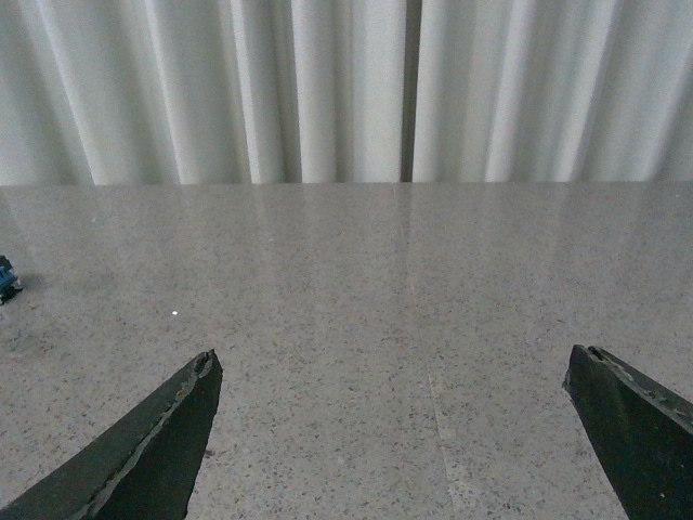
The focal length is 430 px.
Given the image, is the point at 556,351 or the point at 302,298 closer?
the point at 556,351

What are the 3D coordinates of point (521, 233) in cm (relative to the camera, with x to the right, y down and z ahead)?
(21.2, -3.8, 52.1)

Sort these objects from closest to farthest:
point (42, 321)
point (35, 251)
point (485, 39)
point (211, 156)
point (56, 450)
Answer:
point (56, 450)
point (42, 321)
point (35, 251)
point (485, 39)
point (211, 156)

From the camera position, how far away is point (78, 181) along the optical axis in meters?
0.735

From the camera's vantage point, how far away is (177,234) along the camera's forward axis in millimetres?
526

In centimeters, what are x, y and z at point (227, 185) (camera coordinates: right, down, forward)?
(-18.8, -12.5, 68.0)

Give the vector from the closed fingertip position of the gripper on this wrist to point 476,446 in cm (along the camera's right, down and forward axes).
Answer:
(7.2, 8.9, 16.2)

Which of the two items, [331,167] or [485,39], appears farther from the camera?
[331,167]

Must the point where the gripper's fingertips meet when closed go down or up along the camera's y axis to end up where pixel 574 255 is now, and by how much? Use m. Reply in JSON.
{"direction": "up", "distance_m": 0.034}

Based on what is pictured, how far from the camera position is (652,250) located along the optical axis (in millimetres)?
480

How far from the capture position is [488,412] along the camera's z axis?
286mm

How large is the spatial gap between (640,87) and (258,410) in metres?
0.703

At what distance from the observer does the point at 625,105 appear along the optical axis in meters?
0.649

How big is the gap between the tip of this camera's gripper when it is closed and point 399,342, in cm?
25.3

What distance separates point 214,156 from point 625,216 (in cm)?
61.0

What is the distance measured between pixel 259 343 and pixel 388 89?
0.442 m

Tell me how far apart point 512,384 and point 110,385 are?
11.41 inches

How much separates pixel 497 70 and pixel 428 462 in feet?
1.865

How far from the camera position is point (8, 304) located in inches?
15.63

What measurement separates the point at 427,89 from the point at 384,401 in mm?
489

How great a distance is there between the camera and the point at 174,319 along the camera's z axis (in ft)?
1.237

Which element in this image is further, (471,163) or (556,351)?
(471,163)

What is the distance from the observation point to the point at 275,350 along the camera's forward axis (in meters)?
0.341

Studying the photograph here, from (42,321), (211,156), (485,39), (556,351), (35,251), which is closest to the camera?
(556,351)

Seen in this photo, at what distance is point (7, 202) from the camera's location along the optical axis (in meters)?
0.625

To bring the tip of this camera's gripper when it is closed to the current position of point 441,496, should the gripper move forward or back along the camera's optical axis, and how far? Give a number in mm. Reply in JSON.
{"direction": "forward", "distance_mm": 136}

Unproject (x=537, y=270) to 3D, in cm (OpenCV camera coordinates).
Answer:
(19.7, 0.5, 44.4)
